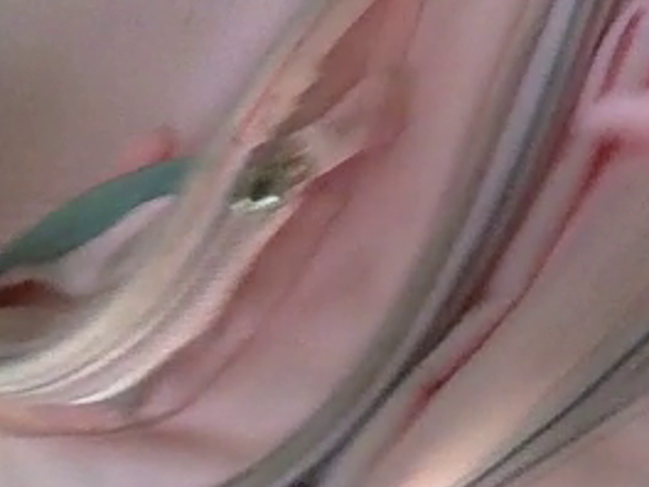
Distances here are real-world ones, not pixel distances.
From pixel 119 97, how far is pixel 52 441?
0.305 feet

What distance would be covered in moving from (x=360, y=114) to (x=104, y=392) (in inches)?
2.97

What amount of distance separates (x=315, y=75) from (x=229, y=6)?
0.160 feet

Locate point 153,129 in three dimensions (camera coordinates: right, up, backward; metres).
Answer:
(-0.041, 0.028, -0.233)

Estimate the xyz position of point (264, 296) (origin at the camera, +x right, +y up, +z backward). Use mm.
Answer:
(-12, -10, -194)

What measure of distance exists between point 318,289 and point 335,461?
0.04m

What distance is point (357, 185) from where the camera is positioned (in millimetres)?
203

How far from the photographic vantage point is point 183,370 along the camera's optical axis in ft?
0.62

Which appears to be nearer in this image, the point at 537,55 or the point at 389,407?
the point at 389,407

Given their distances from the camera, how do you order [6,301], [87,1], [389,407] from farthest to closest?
[87,1] > [6,301] > [389,407]

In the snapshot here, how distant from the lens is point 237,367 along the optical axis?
18.9 cm

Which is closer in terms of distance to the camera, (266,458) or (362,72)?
(266,458)

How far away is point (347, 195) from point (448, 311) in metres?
0.04

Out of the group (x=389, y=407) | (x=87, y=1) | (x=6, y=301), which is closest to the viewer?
(x=389, y=407)

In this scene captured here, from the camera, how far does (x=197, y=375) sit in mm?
190

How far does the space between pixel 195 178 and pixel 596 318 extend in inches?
2.97

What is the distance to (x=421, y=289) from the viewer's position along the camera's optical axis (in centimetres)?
18.5

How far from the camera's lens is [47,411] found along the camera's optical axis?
19.6 centimetres

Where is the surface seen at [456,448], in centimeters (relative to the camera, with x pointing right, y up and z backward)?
(2.2, -3.5, -16.7)

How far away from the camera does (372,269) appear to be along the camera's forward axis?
0.626 feet

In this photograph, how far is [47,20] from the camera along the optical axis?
0.28 m

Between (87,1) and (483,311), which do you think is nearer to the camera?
(483,311)

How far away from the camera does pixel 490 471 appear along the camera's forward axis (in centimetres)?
16.9
